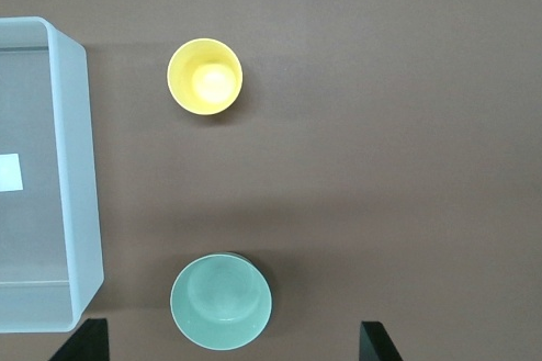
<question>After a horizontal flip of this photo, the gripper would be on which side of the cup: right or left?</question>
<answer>left</answer>
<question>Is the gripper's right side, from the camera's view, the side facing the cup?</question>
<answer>no</answer>
